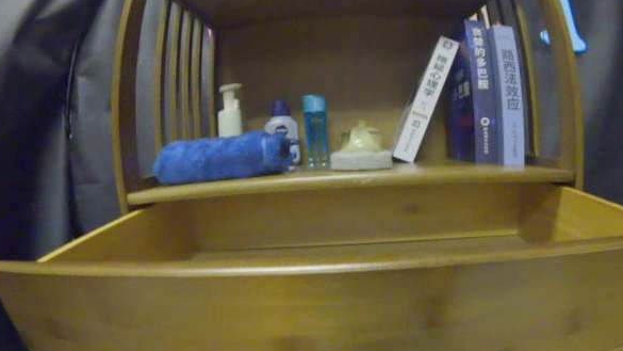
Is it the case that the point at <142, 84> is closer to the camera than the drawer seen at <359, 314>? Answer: no
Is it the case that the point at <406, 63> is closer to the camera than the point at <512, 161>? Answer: no
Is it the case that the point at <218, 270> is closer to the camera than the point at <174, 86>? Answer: yes
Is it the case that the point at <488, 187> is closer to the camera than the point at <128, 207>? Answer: no
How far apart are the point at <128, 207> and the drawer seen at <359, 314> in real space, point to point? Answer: 33.3 cm
